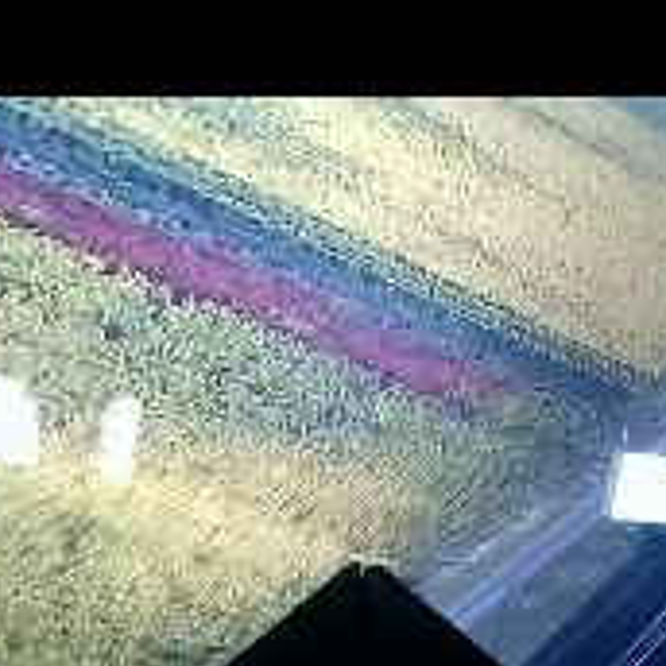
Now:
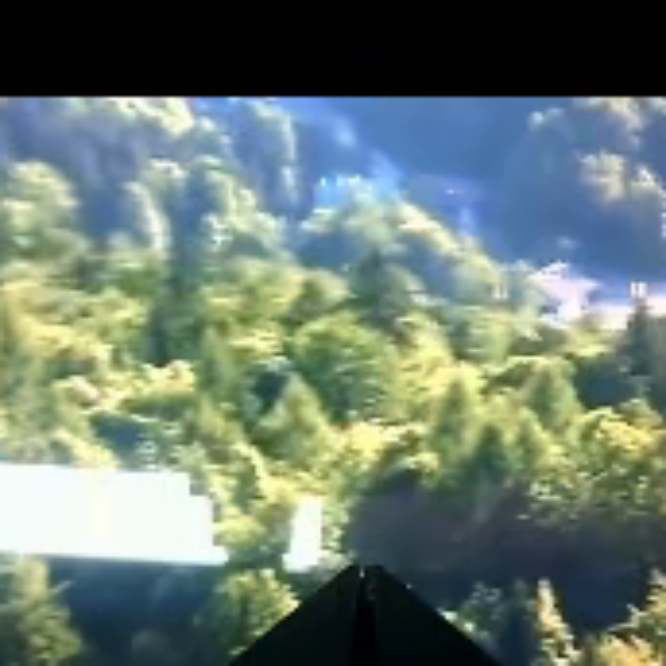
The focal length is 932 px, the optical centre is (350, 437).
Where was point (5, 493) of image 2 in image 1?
out of view
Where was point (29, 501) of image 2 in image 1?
out of view
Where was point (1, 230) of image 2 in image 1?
out of view
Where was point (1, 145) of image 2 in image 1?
out of view
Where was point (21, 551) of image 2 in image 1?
out of view
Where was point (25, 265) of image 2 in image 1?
out of view
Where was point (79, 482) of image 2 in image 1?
out of view
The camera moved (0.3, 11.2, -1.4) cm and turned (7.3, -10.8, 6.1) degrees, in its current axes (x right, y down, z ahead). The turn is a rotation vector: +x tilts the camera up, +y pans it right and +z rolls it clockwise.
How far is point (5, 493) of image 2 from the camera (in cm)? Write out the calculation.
Match in image 1: out of view, so can't triangulate
Depth ≈ 38.0 cm
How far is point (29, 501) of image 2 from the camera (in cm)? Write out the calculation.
Match in image 1: out of view, so can't triangulate
Depth ≈ 38.1 cm
